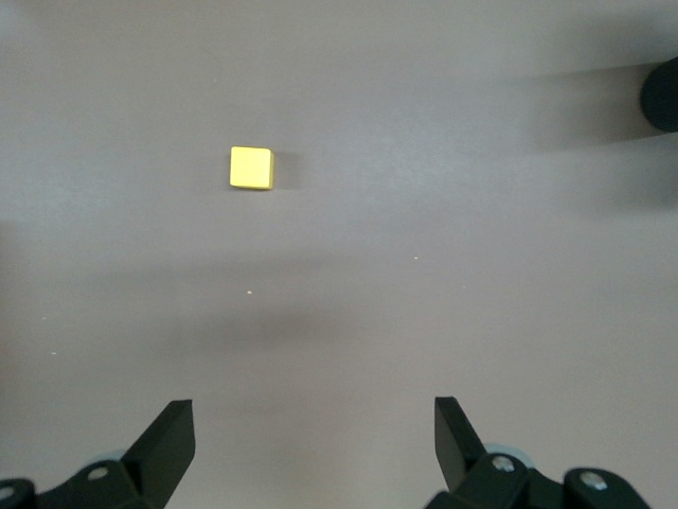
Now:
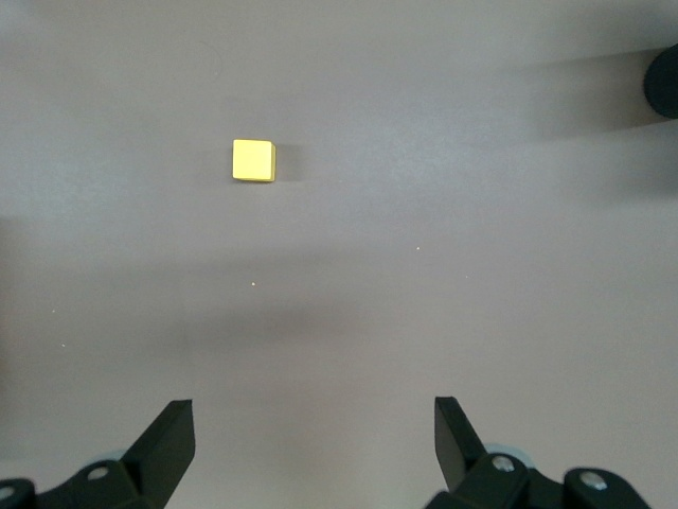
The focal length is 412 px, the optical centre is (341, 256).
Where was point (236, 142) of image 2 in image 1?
[234, 149]
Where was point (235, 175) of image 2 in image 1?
[233, 182]
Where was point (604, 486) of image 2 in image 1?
on the gripper
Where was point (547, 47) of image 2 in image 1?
[545, 59]
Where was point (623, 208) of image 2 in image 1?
[620, 220]
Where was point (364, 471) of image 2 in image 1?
[360, 483]
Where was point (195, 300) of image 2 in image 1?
[190, 308]
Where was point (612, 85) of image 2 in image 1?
[609, 98]
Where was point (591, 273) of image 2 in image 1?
[588, 284]
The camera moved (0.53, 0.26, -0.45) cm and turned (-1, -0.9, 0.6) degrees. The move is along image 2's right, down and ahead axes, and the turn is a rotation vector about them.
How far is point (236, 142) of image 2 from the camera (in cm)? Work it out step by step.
Match in image 1: (234, 149)
Lens distortion: small
Corrected for the turn = (234, 149) rotated by (1, 0.9, -0.6) degrees = (239, 143)
Disparity in x = 239 - 236 = 3 px, too small to triangulate
Depth by eye ≈ 52.9 cm
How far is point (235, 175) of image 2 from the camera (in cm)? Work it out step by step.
Match in image 1: (233, 182)
Lens distortion: small
Corrected for the turn = (233, 182) rotated by (1, 0.9, -0.6) degrees = (239, 176)
Disparity in x = 239 - 235 = 4 px, too small to triangulate
Depth by eye ≈ 53.7 cm
